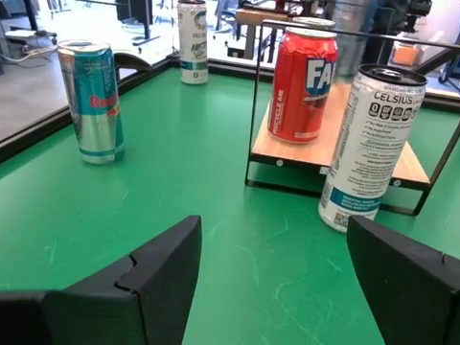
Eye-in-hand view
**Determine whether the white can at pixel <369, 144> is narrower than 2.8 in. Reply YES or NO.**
YES

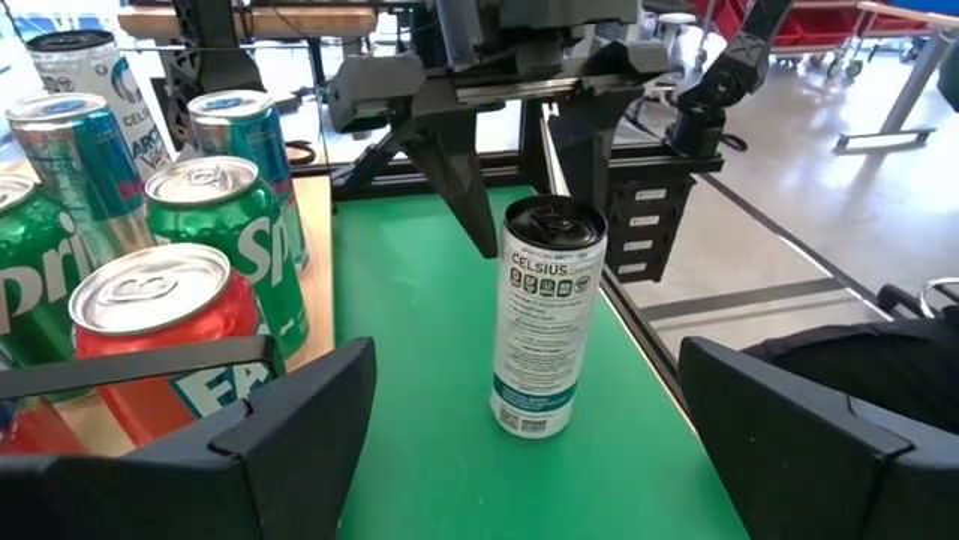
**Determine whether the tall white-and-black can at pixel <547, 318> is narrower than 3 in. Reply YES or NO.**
YES

